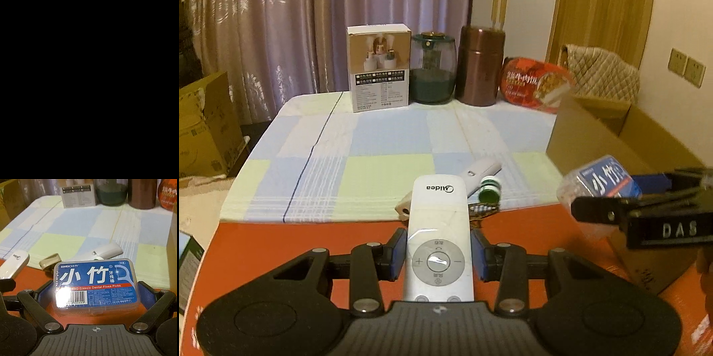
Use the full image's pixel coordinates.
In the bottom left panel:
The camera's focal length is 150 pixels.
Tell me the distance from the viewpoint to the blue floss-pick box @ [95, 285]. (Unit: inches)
4.9 in
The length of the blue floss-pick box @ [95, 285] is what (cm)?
7.1 cm
